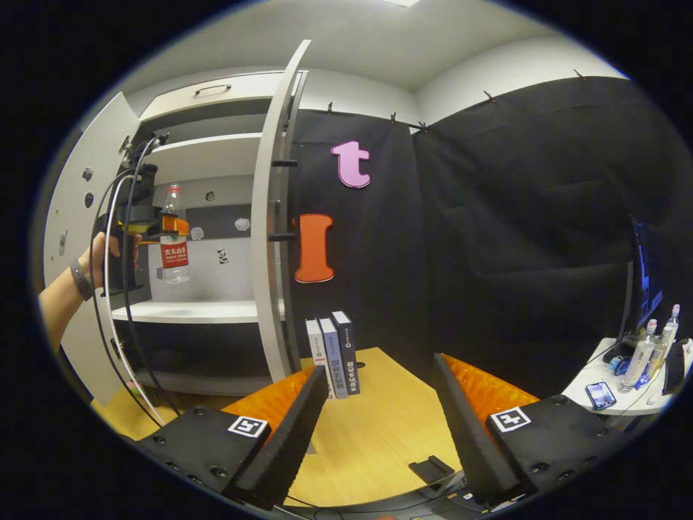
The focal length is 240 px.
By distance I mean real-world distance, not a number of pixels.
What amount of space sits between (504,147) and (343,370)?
44.77 inches

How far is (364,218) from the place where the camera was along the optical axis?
100.3cm

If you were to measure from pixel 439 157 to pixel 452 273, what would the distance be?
696 mm

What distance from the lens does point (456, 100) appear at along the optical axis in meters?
1.28

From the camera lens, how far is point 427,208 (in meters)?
1.10

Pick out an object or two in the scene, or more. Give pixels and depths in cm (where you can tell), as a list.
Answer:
- bottle (175, 241): 35.3 cm
- wooden table (379, 433): 41.4 cm
- small white side table (613, 397)

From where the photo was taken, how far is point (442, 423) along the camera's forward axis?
16.45 inches

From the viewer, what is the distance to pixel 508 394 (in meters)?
0.07

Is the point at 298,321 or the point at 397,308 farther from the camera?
the point at 397,308

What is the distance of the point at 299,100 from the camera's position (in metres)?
0.46

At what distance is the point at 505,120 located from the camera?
0.66 metres

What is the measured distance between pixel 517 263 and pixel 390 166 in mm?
783

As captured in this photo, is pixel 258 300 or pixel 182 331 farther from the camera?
pixel 182 331

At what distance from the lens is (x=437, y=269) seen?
3.486 ft

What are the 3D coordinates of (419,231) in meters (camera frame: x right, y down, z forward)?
(0.355, -0.162, 1.088)

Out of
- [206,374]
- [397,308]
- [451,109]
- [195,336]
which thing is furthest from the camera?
[451,109]

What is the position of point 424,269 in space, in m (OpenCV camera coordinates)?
(0.387, 0.054, 1.094)

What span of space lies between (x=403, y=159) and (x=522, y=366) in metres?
1.26
